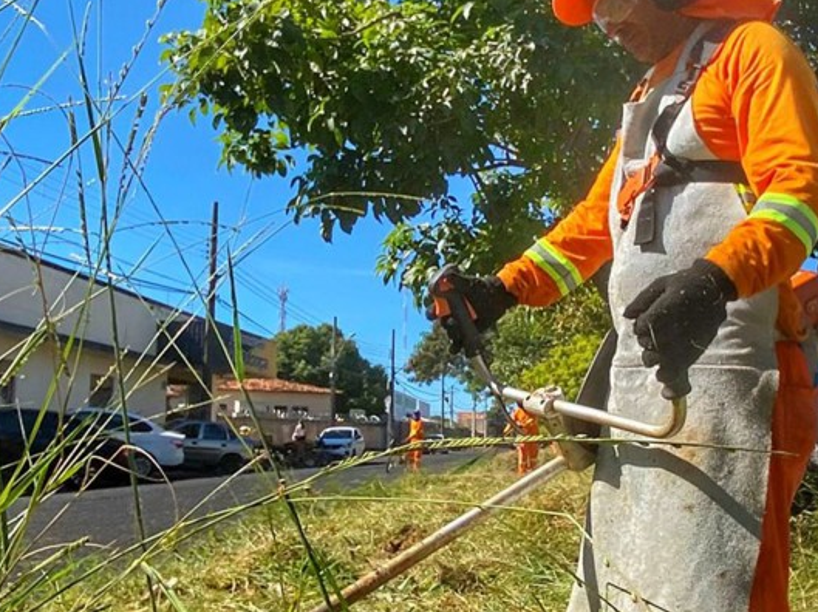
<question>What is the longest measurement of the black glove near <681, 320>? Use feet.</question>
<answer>0.8</answer>
